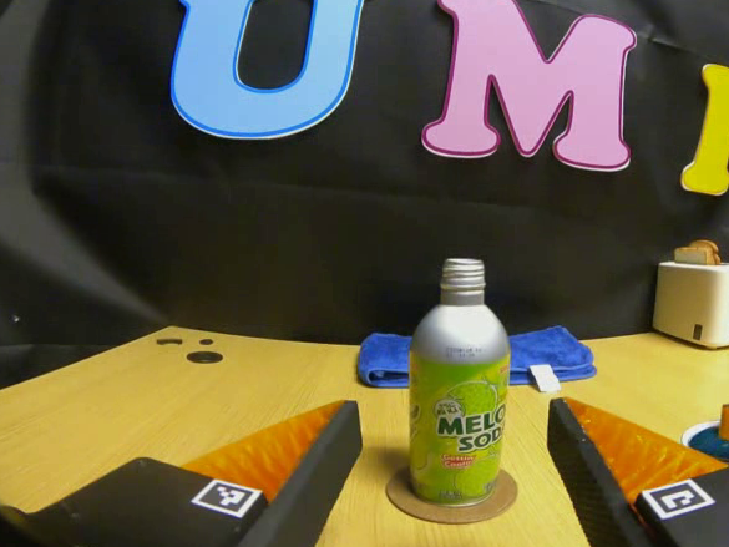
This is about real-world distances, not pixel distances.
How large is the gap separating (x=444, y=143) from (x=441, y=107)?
2.04 inches

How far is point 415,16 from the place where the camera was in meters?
0.405

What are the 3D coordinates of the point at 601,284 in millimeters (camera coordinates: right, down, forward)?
(337, 28, 502)

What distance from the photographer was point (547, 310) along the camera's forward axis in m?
0.513

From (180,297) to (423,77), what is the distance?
46.9 cm

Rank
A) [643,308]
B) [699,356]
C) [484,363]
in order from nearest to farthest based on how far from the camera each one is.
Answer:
1. [484,363]
2. [699,356]
3. [643,308]

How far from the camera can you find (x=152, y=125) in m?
0.462

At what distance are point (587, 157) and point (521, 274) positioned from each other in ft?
0.660

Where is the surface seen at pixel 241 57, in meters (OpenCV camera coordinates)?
(-0.177, -0.299, 0.427)

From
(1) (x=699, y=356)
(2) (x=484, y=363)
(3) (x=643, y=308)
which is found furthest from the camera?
(3) (x=643, y=308)

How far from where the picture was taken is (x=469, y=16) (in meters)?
0.398

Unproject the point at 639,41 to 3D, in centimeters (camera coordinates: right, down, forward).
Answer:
(40.4, -39.9, 39.9)

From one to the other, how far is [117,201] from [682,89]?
0.884m

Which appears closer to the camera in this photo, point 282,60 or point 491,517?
point 491,517

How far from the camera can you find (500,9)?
1.281ft

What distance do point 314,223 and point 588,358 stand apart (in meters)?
0.379

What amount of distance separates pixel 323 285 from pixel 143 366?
0.258m

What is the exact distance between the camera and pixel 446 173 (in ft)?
1.517

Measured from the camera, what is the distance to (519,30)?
39.7 cm

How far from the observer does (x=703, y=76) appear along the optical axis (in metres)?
0.395

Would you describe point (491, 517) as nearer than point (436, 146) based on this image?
Yes

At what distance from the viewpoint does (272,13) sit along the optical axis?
0.411 m
